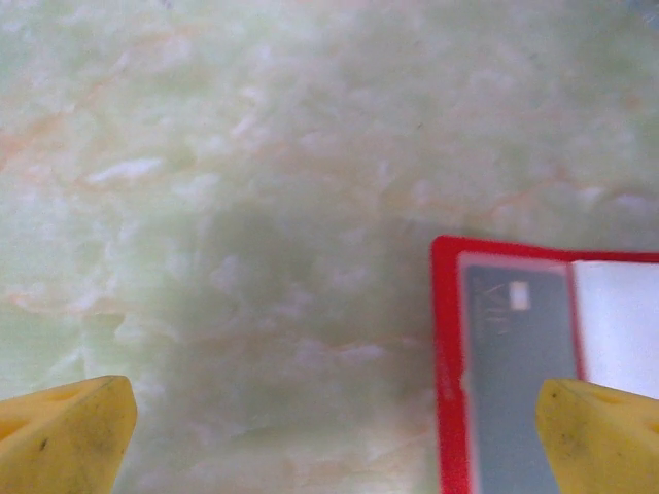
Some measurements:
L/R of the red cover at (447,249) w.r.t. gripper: right
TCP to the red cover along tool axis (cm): 7.1
